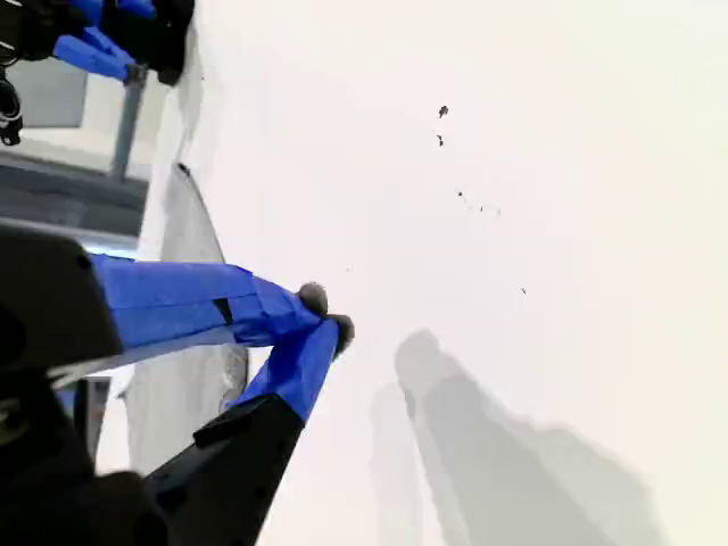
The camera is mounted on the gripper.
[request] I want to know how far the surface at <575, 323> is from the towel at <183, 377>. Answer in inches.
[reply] 12.2 in
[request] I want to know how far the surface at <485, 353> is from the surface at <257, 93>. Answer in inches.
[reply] 9.2 in
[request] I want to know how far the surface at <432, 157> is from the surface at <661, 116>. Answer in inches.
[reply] 2.7 in
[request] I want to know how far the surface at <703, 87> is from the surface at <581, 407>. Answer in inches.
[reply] 2.6 in
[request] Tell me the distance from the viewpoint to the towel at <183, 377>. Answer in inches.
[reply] 14.2 in
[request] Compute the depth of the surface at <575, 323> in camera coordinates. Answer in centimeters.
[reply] 11.1 cm
